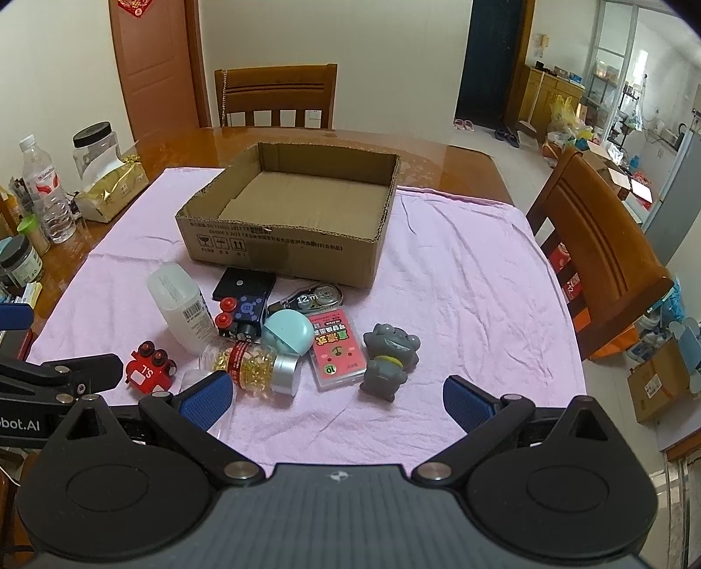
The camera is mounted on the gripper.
The distance between the lens and the surface at (373, 72) is 1.796 meters.
As the crow flies, the surface at (533, 415) to the surface at (351, 372) is 0.239 meters.
The distance between the lens and the surface at (579, 320) is 0.462 meters.
Relative to the camera, the surface at (533, 415) sits at a depth of 0.079 meters.
Between the surface at (168, 511) and the surface at (473, 405), the one closer to the camera is the surface at (168, 511).
The z-distance from the camera to the surface at (240, 47) is 1.693 meters.
Relative to the camera, the surface at (351, 372) sits at a depth of 0.307 meters.
